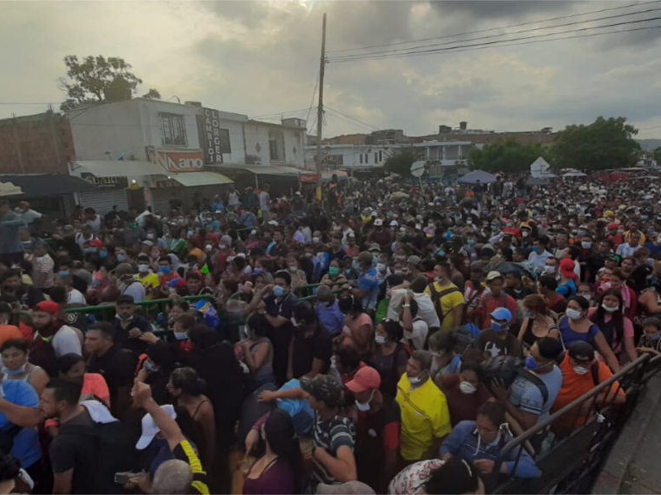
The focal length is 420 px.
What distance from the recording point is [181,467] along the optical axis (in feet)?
7.73

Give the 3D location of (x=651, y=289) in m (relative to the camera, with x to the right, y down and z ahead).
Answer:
(4.28, 0.56, 5.71)

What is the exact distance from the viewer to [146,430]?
2748mm

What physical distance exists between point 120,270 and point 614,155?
5255 centimetres

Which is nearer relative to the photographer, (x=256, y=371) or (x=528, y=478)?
(x=528, y=478)

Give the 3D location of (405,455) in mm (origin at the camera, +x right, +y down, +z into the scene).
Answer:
(584, 1615, 3301)

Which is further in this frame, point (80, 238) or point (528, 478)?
point (80, 238)

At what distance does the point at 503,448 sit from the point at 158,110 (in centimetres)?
2188

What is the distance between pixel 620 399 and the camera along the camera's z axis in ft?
13.0

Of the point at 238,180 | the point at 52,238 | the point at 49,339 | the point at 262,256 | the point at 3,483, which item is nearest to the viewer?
the point at 3,483

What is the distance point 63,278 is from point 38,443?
13.3 feet

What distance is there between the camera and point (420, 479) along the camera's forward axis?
2.59 metres

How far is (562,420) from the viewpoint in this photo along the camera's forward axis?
3634 mm

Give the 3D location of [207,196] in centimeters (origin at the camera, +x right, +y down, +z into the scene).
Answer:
(-694, -290, 2391)

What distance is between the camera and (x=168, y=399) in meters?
3.56

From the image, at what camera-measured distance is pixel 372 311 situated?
5866mm

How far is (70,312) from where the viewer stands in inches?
196

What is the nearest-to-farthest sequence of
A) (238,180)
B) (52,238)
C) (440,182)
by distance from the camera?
(52,238) < (238,180) < (440,182)

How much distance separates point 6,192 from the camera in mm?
12813

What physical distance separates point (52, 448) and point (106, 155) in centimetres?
2053

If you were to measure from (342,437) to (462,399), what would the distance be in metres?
1.12

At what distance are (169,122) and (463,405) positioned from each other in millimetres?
21655

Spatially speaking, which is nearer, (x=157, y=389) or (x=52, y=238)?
(x=157, y=389)
